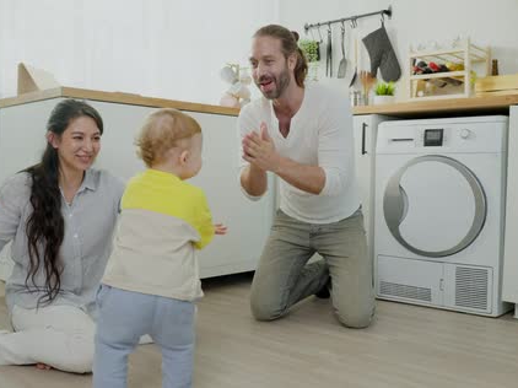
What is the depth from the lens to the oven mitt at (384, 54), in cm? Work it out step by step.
Edges: (376, 29), (395, 82)
Physical size parallel to the image plane ≈ 31.4 cm
Size in pixels = √((395 − 376)² + (82 − 29)²) = 56 px
Focal length ≈ 580 px
Depth = focal length × physical size ÷ size in pixels = 580 × 31.4 ÷ 56 = 325.2 cm
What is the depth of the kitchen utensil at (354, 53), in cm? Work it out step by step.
Edges: (354, 19), (353, 87)
Physical size parallel to the image plane ≈ 39.8 cm
Size in pixels = √((354 − 353)² + (87 − 19)²) = 68 px
Depth = focal length × physical size ÷ size in pixels = 580 × 39.8 ÷ 68 = 339.5 cm
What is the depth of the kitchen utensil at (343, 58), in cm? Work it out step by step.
Edges: (344, 22), (340, 78)
Physical size parallel to the image plane ≈ 33.6 cm
Size in pixels = √((344 − 340)² + (78 − 22)²) = 56 px
Depth = focal length × physical size ÷ size in pixels = 580 × 33.6 ÷ 56 = 348.0 cm
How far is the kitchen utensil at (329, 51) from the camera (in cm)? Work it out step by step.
Edges: (329, 25), (329, 76)
Physical size parallel to the image plane ≈ 31.0 cm
Size in pixels = 76 − 25 = 51 px
Depth = focal length × physical size ÷ size in pixels = 580 × 31.0 ÷ 51 = 352.5 cm
